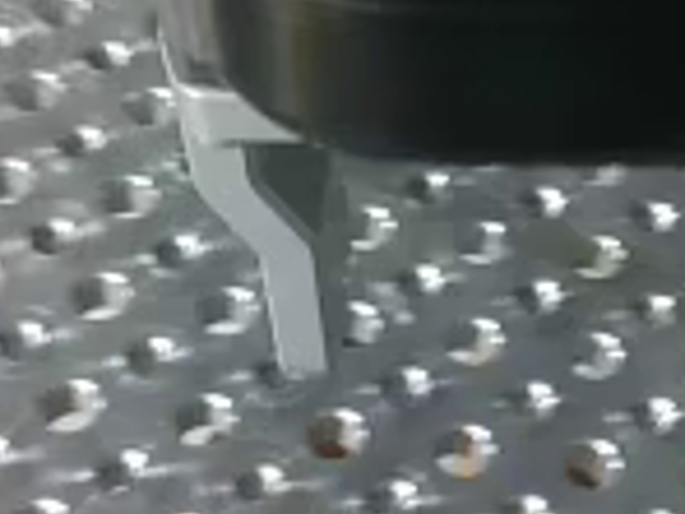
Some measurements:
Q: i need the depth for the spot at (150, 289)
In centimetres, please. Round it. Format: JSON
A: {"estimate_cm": 23}
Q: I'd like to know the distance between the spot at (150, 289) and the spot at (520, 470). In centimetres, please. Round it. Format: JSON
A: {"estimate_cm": 7}
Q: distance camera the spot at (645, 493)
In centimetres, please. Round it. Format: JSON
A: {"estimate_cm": 21}
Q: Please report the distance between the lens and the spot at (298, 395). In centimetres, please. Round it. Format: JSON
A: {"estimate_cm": 22}
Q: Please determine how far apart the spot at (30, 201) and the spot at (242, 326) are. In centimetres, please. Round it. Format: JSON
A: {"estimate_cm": 4}
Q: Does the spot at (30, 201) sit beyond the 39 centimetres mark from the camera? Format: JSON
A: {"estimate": false}
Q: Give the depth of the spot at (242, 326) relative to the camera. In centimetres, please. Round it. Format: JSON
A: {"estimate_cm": 23}
